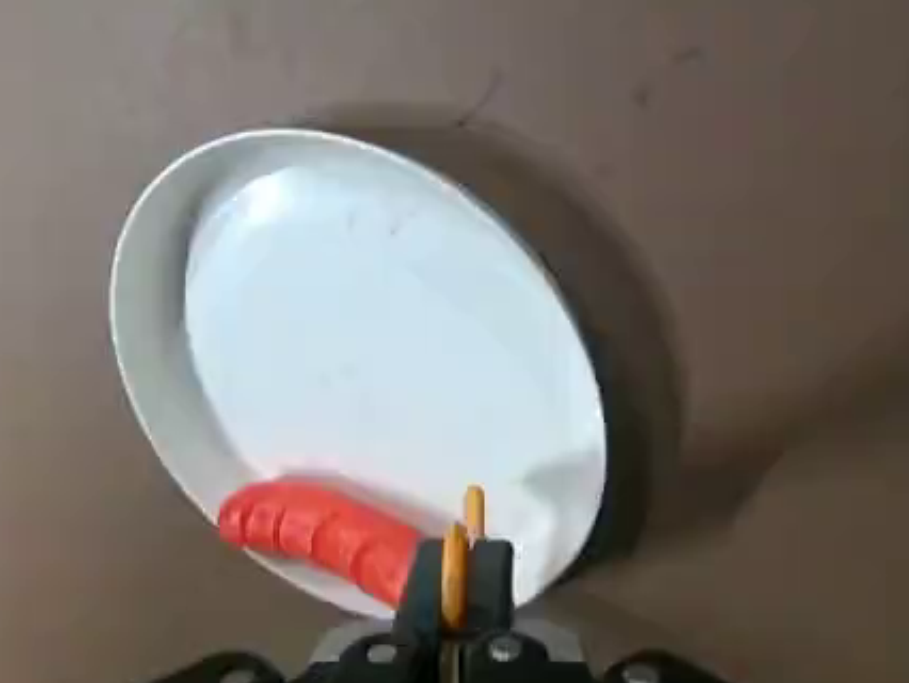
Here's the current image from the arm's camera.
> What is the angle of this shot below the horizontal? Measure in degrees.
53
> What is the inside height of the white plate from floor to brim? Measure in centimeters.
1.6
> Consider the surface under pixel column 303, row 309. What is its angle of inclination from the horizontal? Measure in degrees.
1
